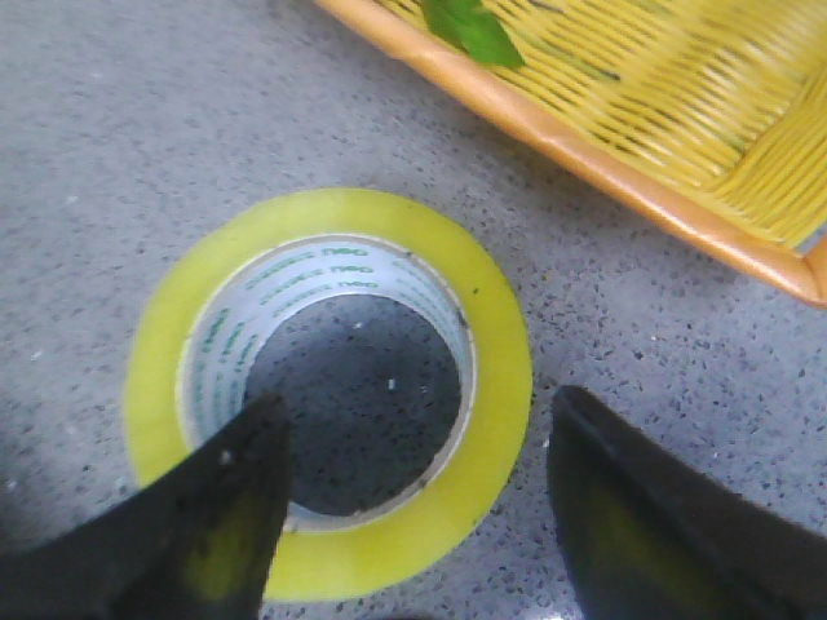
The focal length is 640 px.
Q: How far forward must the end effector still travel before its fingertips draw level with the yellow basket at (x=685, y=106)?
(a) 3.3in (b) 9.1in (c) 5.5in (d) 15.1in
A: (c)
Q: How far from the tips of my gripper is the tape at (x=305, y=248)?
(a) 3.3in (b) 7.2in (c) 2.2in (d) 4.9in
A: (a)
Q: How far must I translate sideways so my jaws align with the yellow basket at (x=685, y=106)?
(a) left: 3.9in (b) right: 3.9in
A: (b)
Q: Up or down relative to the camera picture to get the arm pointing at the yellow basket at (x=685, y=106)?
(a) down (b) up
A: (b)
